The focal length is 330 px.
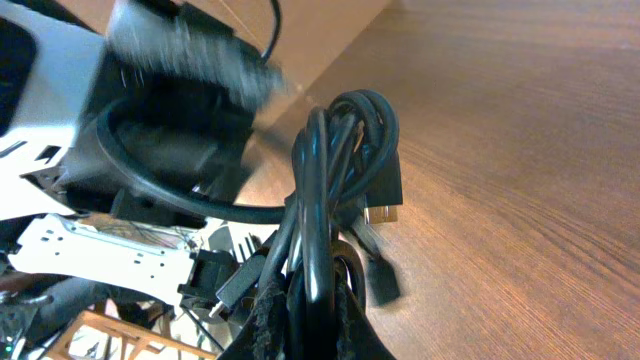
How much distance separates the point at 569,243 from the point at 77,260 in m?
0.562

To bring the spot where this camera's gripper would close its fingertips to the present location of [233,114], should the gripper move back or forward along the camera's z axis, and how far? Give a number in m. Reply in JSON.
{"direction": "forward", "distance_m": 0.068}

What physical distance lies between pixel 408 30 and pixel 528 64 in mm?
376

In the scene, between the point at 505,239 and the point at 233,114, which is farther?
the point at 505,239

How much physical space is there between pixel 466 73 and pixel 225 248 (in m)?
0.625

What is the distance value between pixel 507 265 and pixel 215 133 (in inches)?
13.89

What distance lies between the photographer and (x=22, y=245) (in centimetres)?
37.2

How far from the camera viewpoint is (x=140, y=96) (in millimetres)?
141

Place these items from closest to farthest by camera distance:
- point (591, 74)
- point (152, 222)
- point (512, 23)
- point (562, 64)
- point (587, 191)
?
point (152, 222)
point (587, 191)
point (591, 74)
point (562, 64)
point (512, 23)

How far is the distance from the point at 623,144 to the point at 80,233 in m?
0.647

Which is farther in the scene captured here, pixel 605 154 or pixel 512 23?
pixel 512 23

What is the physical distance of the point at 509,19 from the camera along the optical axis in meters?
0.600

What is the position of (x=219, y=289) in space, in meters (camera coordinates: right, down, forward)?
(-0.129, 0.146, 0.426)

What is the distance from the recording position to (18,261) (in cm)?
37.0

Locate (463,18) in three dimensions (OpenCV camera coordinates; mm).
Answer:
(314, -344, 693)

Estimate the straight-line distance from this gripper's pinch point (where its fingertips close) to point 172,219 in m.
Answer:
0.109

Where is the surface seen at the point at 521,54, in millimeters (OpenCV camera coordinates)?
(335, -204, 530)

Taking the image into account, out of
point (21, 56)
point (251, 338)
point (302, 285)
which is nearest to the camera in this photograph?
point (251, 338)

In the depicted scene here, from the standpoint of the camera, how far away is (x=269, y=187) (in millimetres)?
795

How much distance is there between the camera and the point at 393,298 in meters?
0.425

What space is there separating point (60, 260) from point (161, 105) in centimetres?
36.3

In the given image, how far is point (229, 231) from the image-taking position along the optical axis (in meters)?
0.789

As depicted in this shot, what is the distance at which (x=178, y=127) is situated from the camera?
0.495 feet

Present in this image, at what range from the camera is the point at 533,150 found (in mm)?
421

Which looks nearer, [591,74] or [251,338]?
[251,338]

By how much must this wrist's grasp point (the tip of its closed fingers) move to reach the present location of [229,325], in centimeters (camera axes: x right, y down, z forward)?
(-12.9, 18.1, 37.9)

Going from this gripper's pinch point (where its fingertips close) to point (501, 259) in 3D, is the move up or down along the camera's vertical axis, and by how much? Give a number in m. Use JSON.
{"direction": "down", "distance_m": 0.058}
